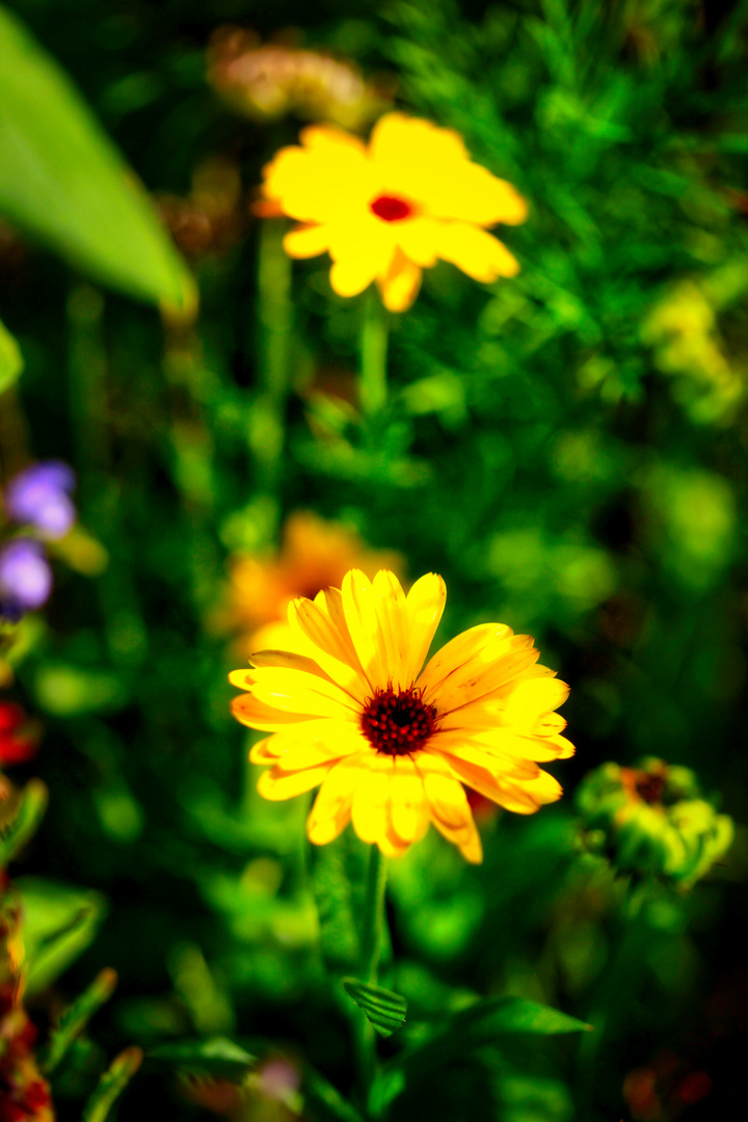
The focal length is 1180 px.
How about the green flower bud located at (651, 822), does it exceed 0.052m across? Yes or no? No
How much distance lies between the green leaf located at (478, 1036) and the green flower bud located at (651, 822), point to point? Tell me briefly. Just about 0.046m.
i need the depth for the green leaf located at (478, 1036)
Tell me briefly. Estimated at 0.191m.
